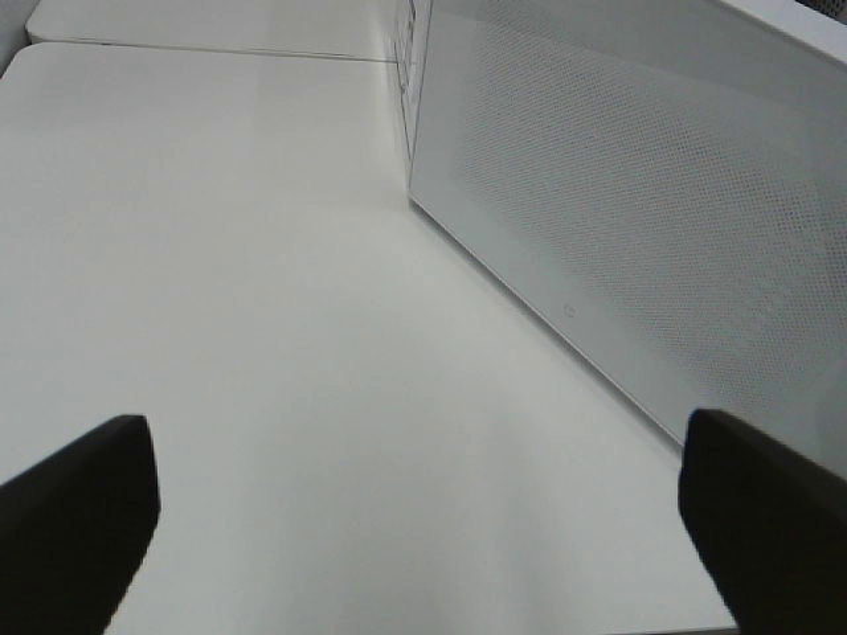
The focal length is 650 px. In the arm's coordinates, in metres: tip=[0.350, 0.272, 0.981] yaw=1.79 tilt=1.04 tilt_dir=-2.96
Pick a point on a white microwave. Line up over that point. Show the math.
White microwave: at (637, 158)
Spot straight below the gripper: below the image
Error right in the image ≈ 0.123 m
Error up in the image ≈ 0.215 m
Image right, in the arm's axes = (cos(yaw), sin(yaw)) = (cos(1.79), sin(1.79)) = (-0.217, 0.976)
Image up, in the arm's axes = (-sin(yaw), cos(yaw)) = (-0.976, -0.217)
Move = error right · image right + error up · image up = 0.123 · (-0.217, 0.976) + 0.215 · (-0.976, -0.217) = (-0.237, 0.073) m
Goal = tip + move = (0.350, 0.272) + (-0.237, 0.073) = (0.113, 0.345) m
Distance to move = √((-0.237)² + 0.073²) = 0.248 m
Already lined up (within 0.02 m)? 0.248 ≥ 0.02, so no
